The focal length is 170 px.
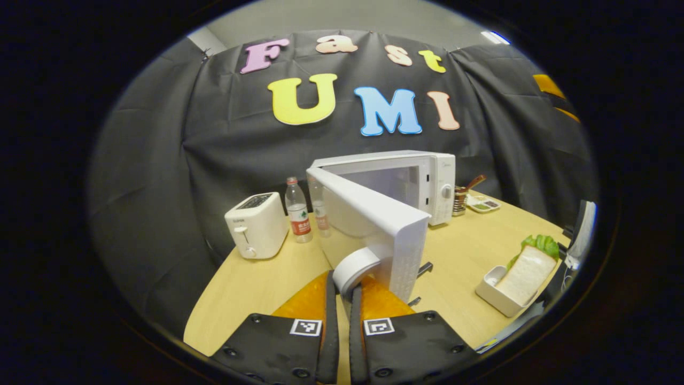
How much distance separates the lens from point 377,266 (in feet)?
0.381

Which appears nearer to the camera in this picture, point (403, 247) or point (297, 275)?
point (403, 247)

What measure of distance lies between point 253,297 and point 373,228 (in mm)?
396

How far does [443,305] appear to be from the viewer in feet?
0.735

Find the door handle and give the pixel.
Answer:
[355,266]

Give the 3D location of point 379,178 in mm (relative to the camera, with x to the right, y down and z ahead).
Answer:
(129, -65, 572)

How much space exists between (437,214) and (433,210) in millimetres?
25

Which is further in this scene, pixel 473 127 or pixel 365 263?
pixel 473 127

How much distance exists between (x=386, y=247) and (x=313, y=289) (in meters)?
0.063

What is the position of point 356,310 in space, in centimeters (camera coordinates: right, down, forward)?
(0.9, 7.8, 7.9)

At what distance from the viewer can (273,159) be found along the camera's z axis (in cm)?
72.4

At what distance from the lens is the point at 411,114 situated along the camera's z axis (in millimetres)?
800

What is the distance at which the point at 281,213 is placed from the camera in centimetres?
61.3

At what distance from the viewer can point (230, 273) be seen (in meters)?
0.389

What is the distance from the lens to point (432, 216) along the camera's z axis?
1.695 feet

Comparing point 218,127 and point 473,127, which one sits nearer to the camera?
point 218,127

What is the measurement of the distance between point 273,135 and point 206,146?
14.38 inches

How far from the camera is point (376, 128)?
2.608 ft
